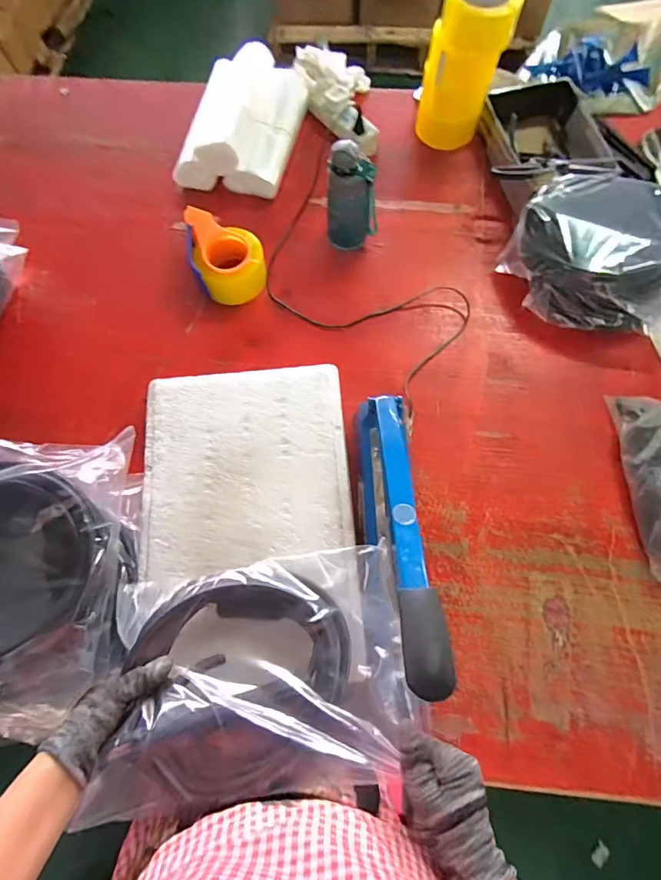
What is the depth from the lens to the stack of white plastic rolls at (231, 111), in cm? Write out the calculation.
Edge pixels: (260, 41), (206, 191)
Actual span across the line of sight ≈ 30.9 cm
Apparent span = √((260 - 206)² + (191 - 41)²) = 159 px
Focal length ≈ 430 px
Distance from the camera = focal length × actual span / apparent span = 430 × 30.9 / 159 = 83.6 cm
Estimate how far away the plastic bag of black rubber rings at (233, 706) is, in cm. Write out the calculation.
Edge pixels: (91, 780), (427, 719)
Actual span across the line of sight ≈ 36.8 cm
Apparent span = √((427 - 91)² + (780 - 719)²) = 341 px
Distance from the camera = focal length × actual span / apparent span = 430 × 36.8 / 341 = 46.4 cm
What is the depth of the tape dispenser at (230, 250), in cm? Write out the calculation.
Edge pixels: (210, 214), (211, 299)
Actual span across the line of sight ≈ 14.9 cm
Apparent span = √((211 - 210)² + (299 - 214)²) = 85 px
Distance from the camera = focal length × actual span / apparent span = 430 × 14.9 / 85 = 75.4 cm
